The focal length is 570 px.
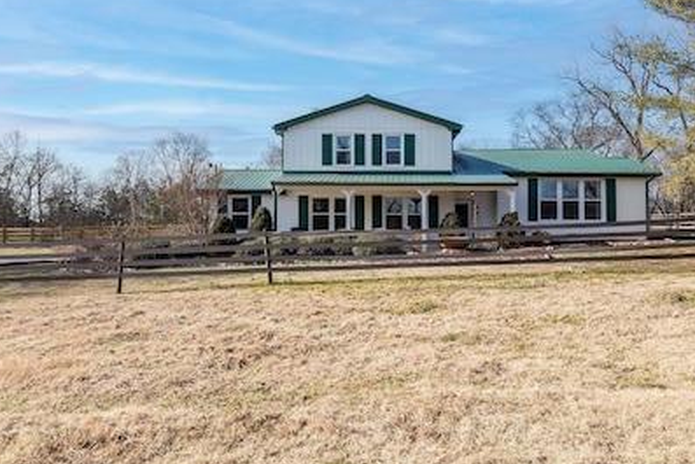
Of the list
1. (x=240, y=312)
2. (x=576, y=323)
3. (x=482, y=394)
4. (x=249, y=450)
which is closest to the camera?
(x=249, y=450)

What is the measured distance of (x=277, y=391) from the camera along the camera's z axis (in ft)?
16.7

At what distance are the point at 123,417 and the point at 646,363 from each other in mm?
4802

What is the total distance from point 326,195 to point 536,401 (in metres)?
17.6

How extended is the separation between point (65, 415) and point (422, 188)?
16.3m

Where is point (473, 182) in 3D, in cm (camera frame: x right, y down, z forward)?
(457, -175, 2023)

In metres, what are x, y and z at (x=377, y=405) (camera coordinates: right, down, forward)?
(0.25, 1.41, 4.61)

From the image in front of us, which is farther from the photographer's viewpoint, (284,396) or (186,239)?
(186,239)

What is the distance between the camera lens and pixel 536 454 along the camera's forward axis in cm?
362

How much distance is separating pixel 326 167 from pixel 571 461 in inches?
732

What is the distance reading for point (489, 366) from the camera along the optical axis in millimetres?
5548

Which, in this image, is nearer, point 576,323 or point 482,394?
point 482,394

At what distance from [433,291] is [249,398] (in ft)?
18.8

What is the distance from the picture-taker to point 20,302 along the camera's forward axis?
10965mm

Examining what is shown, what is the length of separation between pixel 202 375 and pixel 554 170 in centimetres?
1928

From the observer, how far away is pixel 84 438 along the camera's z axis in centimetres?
419

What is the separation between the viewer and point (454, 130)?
21831 mm

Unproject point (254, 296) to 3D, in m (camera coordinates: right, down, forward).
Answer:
(-1.63, 1.16, 10.33)

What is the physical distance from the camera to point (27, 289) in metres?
12.9

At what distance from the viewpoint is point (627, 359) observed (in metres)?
5.60

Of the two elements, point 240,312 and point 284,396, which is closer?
point 284,396

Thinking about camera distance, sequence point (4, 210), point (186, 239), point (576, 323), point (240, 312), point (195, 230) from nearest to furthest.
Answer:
point (576, 323) → point (240, 312) → point (186, 239) → point (195, 230) → point (4, 210)

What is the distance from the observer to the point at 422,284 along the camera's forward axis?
441 inches
